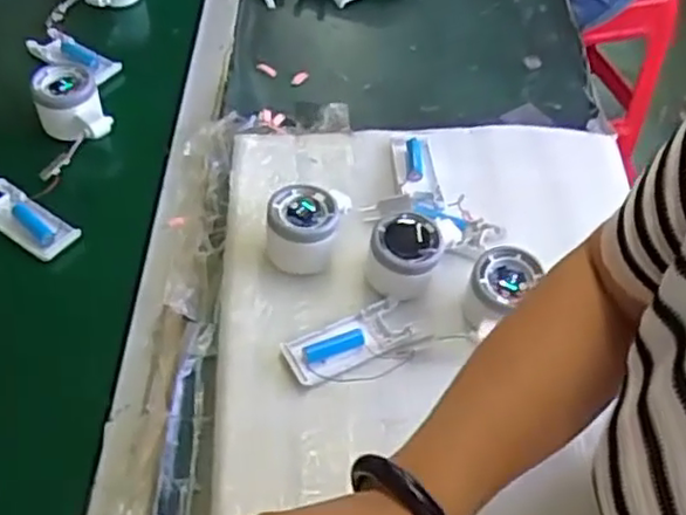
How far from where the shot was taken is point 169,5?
96.6 cm

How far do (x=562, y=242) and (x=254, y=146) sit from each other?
338 mm

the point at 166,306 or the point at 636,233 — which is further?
the point at 166,306

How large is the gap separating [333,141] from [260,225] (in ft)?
0.424

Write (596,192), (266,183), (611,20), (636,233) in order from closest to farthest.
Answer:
(636,233) < (266,183) < (596,192) < (611,20)

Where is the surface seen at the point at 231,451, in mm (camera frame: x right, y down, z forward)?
(-78, 136, 511)

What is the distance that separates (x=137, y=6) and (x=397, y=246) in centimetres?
49.4

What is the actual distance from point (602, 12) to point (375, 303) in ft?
3.317

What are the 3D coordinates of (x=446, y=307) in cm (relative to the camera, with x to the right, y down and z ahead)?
(8.6, 4.2, 61.4)

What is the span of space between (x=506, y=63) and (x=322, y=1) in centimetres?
23.3

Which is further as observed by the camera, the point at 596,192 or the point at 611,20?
the point at 611,20

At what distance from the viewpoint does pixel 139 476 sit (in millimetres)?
495

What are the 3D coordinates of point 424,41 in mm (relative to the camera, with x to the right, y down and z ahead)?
(94, -250, 859)

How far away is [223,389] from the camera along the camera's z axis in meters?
0.538

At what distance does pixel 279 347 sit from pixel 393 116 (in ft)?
1.023

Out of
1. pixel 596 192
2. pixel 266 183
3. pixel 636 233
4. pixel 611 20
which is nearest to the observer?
pixel 636 233

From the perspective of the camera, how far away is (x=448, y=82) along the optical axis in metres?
0.813

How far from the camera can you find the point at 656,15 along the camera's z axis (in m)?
1.460

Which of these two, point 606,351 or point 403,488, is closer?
point 403,488

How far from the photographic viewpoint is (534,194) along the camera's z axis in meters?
0.761

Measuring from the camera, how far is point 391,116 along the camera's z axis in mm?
769

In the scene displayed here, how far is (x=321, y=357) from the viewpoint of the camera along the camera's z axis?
566 mm

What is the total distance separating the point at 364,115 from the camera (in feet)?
2.521
